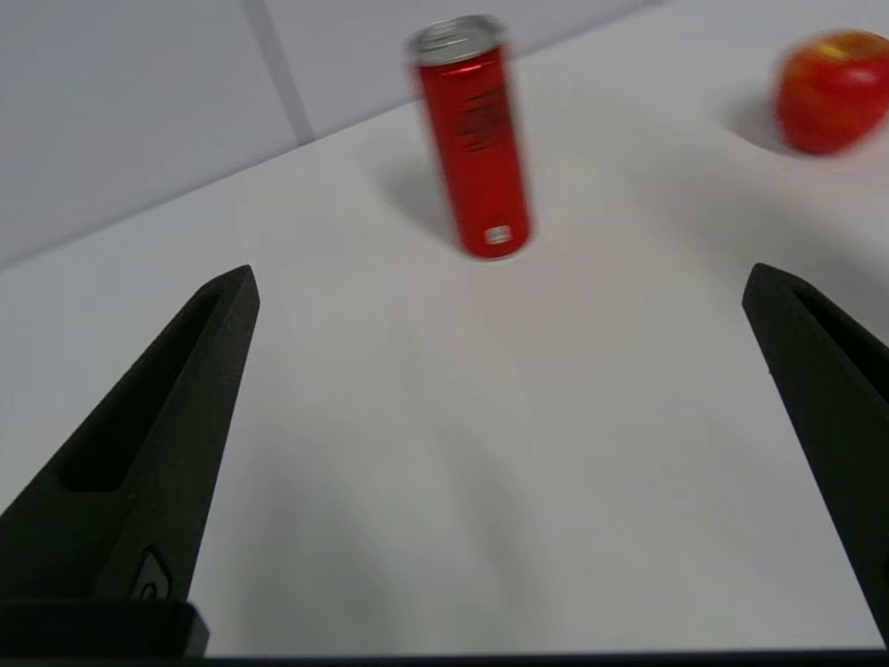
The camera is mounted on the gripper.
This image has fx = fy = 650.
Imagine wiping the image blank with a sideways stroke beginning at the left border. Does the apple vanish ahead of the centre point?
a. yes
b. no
b.
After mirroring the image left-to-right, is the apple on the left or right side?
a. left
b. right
a.
